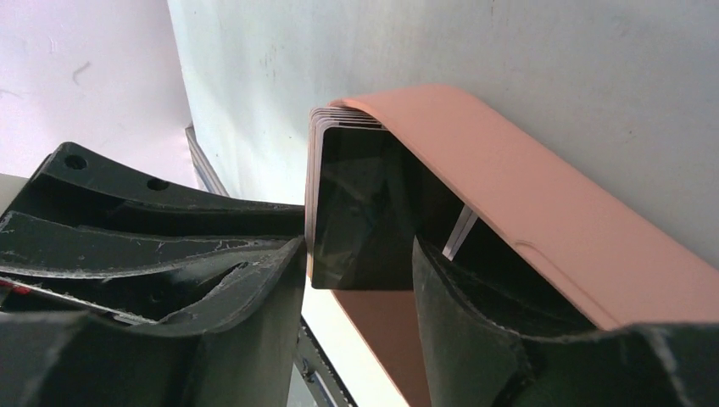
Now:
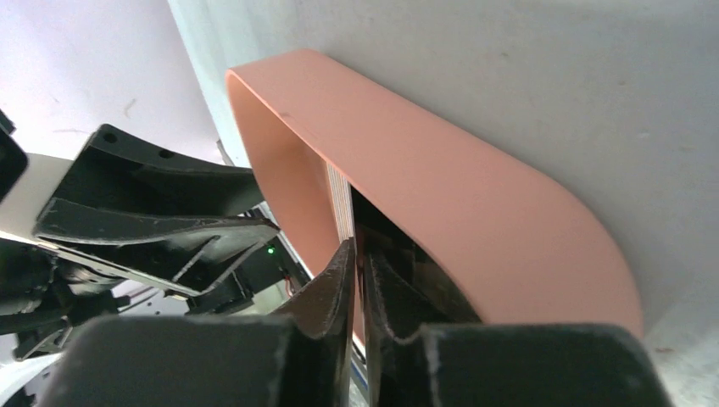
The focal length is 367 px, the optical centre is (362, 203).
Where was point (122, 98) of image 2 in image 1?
[72, 59]
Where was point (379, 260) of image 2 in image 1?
on the gripper
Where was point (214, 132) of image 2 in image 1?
[183, 116]
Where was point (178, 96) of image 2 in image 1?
[146, 67]
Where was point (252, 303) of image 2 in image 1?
hidden
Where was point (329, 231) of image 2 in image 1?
hidden
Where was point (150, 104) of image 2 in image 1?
[108, 72]
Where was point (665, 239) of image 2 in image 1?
out of view
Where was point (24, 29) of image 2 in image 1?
out of view
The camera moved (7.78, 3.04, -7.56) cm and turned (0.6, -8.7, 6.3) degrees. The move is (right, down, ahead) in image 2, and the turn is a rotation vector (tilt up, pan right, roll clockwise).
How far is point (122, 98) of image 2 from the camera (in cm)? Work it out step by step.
Match in image 1: (72, 59)
Lens distortion: small
Without the rotation = (72, 59) rotated by (-0.6, 8.7, -6.3) degrees = (142, 104)
Parallax in x = 142 - 122 = 20 px
Pixels from centre = 142 - 362 = -220 px
Depth = (focal length · move right - pixels from centre · move ahead) / parallax = (367 · 7.78 - (-220) · (-7.56)) / 20 = (2855.26 - 1663.2) / 20 = 1192.06 / 20 = 59.6 cm
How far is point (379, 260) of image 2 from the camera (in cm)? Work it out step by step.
Match in image 1: it moves with the camera, so can't triangulate
Estimated depth ≈ 11.5 cm
